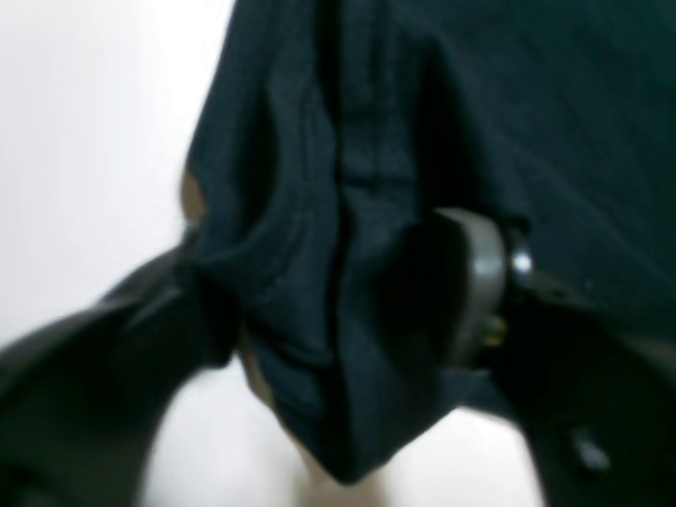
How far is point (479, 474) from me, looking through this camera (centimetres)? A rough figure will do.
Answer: From the viewpoint of this photo, point (479, 474) is 15 cm away.
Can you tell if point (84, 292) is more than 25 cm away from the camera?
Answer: Nope
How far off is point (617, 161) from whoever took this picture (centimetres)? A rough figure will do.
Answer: The distance from the camera to point (617, 161) is 15 cm.
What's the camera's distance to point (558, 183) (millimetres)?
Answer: The distance from the camera to point (558, 183) is 139 mm.
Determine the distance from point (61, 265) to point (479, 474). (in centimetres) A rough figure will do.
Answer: The actual distance between point (61, 265) and point (479, 474) is close to 16 cm.
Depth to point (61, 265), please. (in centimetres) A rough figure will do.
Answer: Measured from the camera, point (61, 265) is 11 cm away.
